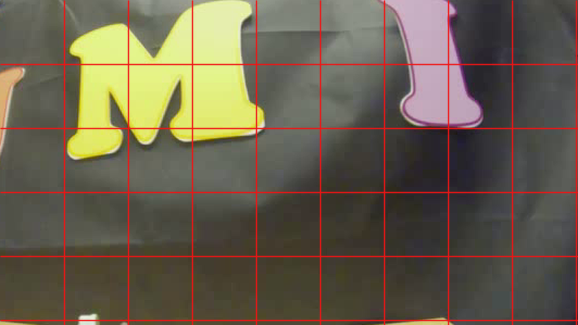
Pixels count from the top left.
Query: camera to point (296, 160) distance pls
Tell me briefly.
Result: The depth at point (296, 160) is 52.0 cm.
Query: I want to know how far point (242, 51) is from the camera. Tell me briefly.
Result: Measured from the camera, point (242, 51) is 55.3 cm away.
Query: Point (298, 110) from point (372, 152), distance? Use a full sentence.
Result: A string stretched from point (298, 110) to point (372, 152) would measure 13.0 cm.
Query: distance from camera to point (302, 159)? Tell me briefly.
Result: The distance from the camera to point (302, 159) is 51.9 cm.
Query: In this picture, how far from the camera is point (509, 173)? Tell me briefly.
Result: The distance between the lens and point (509, 173) is 50.2 cm.
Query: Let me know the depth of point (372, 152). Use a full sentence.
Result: Seen from the camera, point (372, 152) lies at a depth of 51.6 cm.
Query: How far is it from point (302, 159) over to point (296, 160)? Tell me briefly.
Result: Between point (302, 159) and point (296, 160), the distance is 0.8 cm.
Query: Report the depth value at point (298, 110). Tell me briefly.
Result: Point (298, 110) appears at a camera distance of 53.1 cm.
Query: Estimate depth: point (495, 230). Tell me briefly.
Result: Measured from the camera, point (495, 230) is 49.8 cm away.
